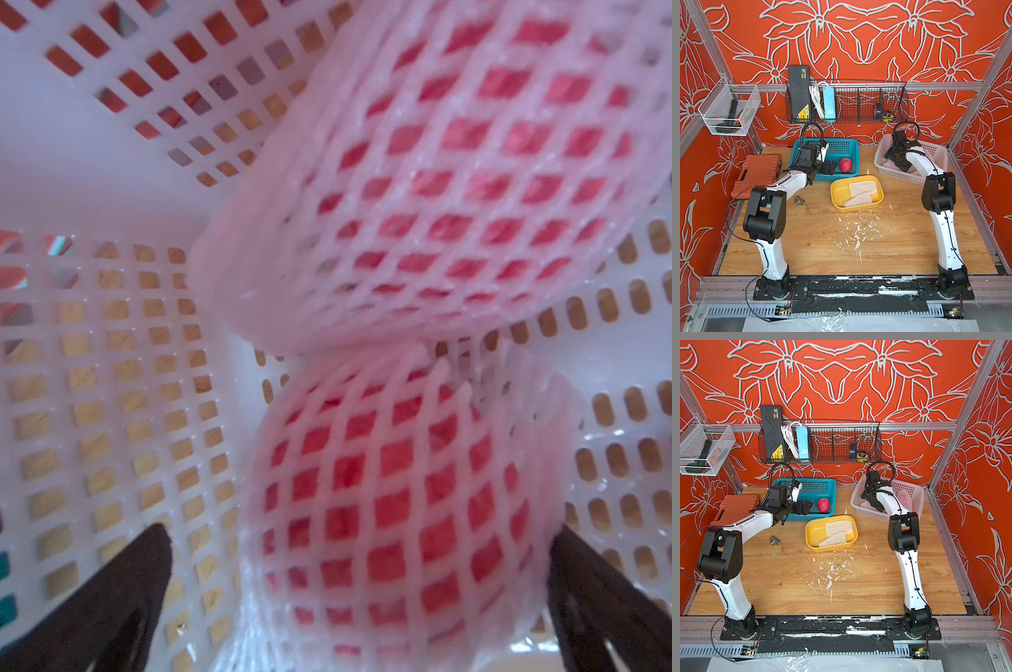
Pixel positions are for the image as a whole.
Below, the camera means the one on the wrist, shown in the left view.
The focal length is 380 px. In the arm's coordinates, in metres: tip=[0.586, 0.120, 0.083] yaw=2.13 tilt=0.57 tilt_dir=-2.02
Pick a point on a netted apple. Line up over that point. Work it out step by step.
Netted apple: pixel (388, 511)
Spot straight below the gripper: (358, 542)
Gap right in the picture ≈ 0.010 m
Gap up in the picture ≈ 0.013 m
Picture right, in the arm's axes = (cos(yaw), sin(yaw)) = (cos(2.13), sin(2.13)) = (-0.531, 0.848)
Picture up, in the arm's axes = (-sin(yaw), cos(yaw)) = (-0.848, -0.531)
Move = gap right × picture right + gap up × picture up = 0.010 × (-0.531, 0.848) + 0.013 × (-0.848, -0.531) = (-0.016, 0.002) m
Goal = tip + move = (0.586, 0.120) + (-0.016, 0.002) = (0.570, 0.122) m
Distance to move = √((-0.016)² + 0.002²) = 0.016 m
Already lined up (within 0.02 m)? 0.016 < 0.02, so yes
